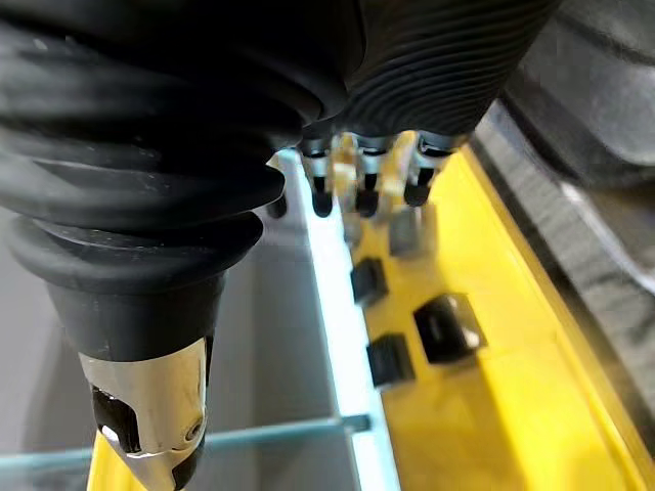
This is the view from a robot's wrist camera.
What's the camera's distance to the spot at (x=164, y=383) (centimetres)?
Looks like 8.3 cm.
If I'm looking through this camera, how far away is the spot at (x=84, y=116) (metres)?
0.042 m or so.
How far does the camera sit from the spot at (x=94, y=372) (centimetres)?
Depth: 7.4 cm.
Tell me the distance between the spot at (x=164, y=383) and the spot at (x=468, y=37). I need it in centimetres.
The distance is about 11.2 cm.
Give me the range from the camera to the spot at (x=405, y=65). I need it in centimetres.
Maybe 7.2 cm.
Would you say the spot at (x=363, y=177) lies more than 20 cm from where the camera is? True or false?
false
